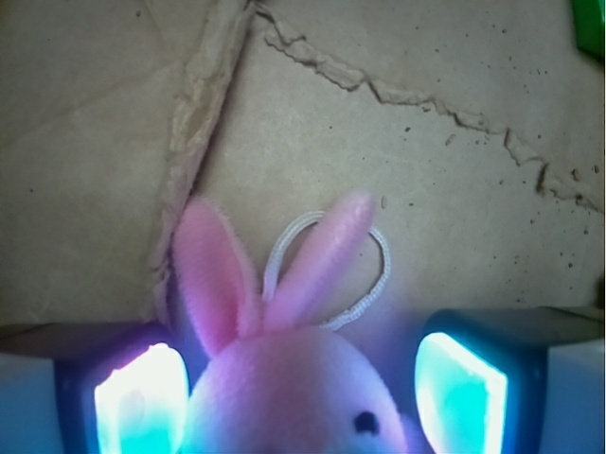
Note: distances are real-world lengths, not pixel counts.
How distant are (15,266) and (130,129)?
0.039 m

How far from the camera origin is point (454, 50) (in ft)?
0.231

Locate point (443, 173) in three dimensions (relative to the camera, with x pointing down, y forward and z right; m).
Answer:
(-0.013, 0.071, 0.036)

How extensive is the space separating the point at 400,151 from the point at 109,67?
6.7cm

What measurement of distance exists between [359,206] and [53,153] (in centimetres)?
6.7

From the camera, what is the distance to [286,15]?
6.8cm

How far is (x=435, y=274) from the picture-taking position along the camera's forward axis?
0.232ft

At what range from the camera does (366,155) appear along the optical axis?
0.070 metres

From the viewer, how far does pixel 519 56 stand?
0.231 feet

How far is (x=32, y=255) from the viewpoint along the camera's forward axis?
63mm

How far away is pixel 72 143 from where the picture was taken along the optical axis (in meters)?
0.064

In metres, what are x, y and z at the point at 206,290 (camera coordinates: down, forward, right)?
(0.012, 0.063, -0.016)

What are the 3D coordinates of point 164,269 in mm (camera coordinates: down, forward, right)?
(8, 66, -26)

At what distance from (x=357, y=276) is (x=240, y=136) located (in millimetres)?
40

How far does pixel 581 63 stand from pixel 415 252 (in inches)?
2.67

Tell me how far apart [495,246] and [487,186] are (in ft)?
0.046

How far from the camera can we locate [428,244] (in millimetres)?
71

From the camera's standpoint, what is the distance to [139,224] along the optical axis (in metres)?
0.065
